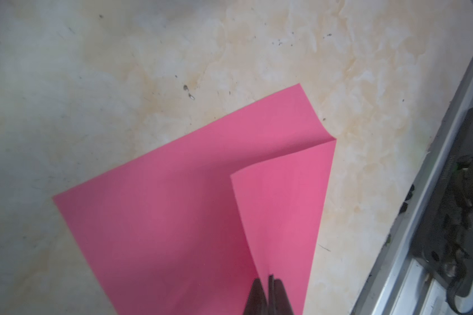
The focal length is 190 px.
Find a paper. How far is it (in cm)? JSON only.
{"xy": [176, 257], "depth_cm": 11.8}
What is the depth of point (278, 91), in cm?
15.9
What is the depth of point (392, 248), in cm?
17.1
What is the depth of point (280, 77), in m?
0.162
